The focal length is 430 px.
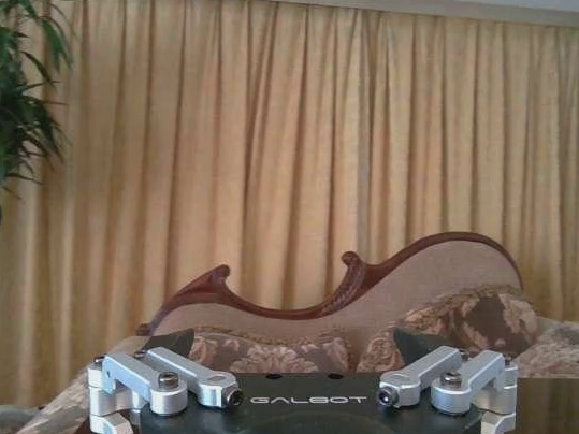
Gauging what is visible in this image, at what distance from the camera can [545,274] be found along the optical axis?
99.98 inches

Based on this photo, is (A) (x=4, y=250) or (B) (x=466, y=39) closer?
(A) (x=4, y=250)

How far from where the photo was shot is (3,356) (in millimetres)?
2137

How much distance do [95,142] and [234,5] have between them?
42.39 inches

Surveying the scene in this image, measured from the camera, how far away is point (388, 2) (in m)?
2.422

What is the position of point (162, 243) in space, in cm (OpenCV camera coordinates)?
(-68.9, 14.3, 227.1)

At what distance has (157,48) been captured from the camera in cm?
232.9

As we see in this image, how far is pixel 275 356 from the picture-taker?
154.0 cm

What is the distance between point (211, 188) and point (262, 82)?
66.2 cm

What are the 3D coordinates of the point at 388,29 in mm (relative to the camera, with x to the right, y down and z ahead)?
(570, -1085, 2524)

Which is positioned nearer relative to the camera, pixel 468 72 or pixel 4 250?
pixel 4 250

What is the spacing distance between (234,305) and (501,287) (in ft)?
3.521

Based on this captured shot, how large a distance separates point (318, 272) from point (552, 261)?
4.597 ft

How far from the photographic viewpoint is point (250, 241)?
235.2 centimetres

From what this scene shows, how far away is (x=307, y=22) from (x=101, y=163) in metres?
1.396

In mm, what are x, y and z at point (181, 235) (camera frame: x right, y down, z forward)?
(-597, 104, 2309)

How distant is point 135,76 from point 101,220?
2.638 feet

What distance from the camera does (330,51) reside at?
2.457 m

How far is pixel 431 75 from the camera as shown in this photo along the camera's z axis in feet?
8.397

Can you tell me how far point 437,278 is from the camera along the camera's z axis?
183.3 centimetres
